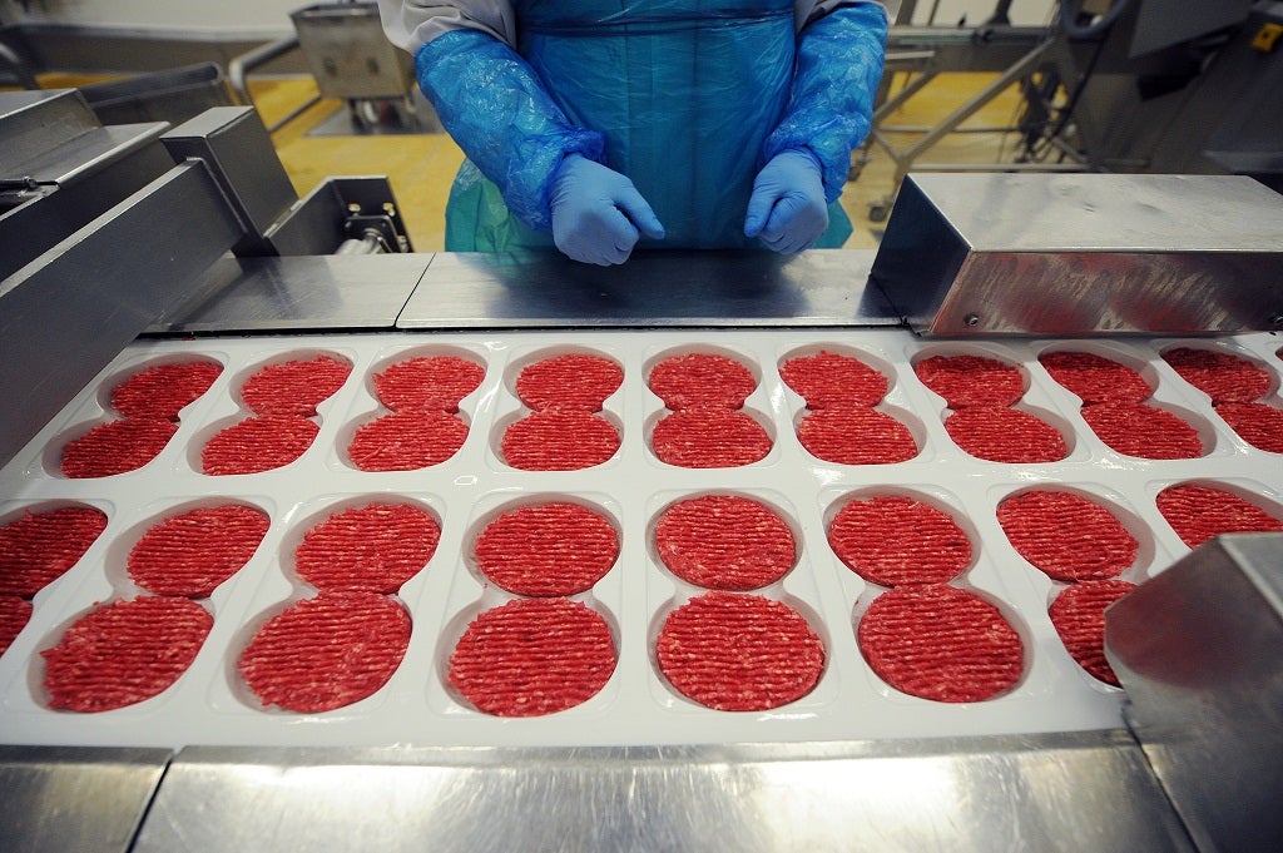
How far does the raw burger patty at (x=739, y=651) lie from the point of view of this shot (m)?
0.460 meters

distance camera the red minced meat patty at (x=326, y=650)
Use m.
0.460 meters

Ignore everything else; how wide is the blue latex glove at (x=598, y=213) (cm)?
9.7 centimeters

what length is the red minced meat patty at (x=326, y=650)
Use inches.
4.5 inches

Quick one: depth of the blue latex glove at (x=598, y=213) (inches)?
24.4 inches

